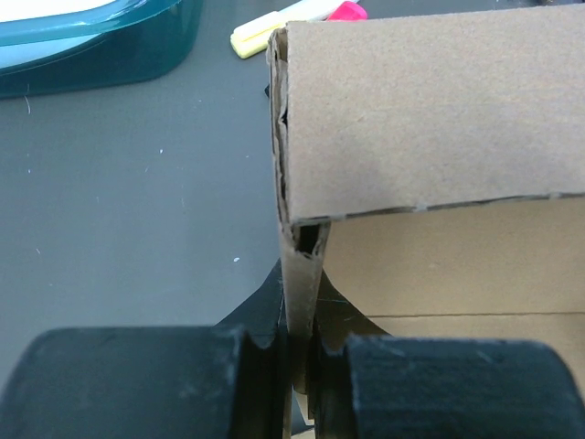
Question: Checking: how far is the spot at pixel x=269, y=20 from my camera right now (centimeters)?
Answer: Approx. 28.9 cm.

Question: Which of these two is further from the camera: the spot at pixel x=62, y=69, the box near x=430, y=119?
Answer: The spot at pixel x=62, y=69.

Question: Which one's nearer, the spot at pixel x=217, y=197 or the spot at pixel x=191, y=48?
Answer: The spot at pixel x=217, y=197.

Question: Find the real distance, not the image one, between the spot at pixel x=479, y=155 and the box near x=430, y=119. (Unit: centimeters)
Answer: Approx. 1.2 cm.

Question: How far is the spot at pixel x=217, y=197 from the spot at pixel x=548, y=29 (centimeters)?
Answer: Approx. 21.2 cm.

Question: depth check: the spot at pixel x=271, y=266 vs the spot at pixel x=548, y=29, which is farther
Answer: The spot at pixel x=271, y=266.

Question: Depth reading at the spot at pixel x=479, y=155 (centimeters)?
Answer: Approx. 6.7 cm.

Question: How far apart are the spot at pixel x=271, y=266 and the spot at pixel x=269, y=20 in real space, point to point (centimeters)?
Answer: Approx. 20.0 cm.

